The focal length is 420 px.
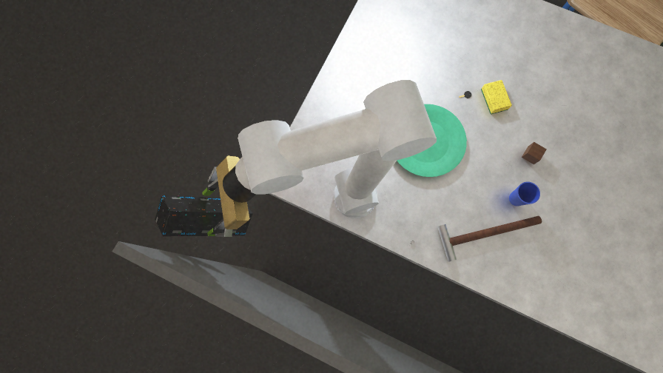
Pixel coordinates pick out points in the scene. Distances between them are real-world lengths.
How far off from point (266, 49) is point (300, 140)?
177.7 centimetres

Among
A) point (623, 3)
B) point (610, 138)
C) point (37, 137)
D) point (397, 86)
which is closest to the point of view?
point (397, 86)

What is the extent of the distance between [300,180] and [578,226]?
3.160 ft

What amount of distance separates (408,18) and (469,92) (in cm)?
34.4

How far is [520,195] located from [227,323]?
57.12 inches

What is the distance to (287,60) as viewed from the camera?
92.92 inches

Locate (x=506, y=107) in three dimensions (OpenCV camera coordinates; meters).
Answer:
(0.564, -0.254, 1.366)

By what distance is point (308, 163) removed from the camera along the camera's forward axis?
2.555 ft

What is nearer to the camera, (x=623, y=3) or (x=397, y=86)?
(x=397, y=86)

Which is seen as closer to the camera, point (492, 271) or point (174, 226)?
point (174, 226)

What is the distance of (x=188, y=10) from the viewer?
2443 millimetres

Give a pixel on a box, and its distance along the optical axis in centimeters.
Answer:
(192, 216), 95.6 centimeters

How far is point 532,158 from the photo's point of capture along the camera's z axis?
1.33m

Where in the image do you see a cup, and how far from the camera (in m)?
(525,194), 1.307 m

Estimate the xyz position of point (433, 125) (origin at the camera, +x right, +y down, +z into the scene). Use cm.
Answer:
(33.5, -19.9, 138.2)

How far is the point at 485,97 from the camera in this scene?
1.40 meters

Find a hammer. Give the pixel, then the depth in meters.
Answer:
(481, 234), 1.277 meters

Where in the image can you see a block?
(533,153)

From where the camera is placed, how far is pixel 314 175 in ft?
4.44

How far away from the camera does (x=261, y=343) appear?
201.7cm

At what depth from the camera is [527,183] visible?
1256 millimetres
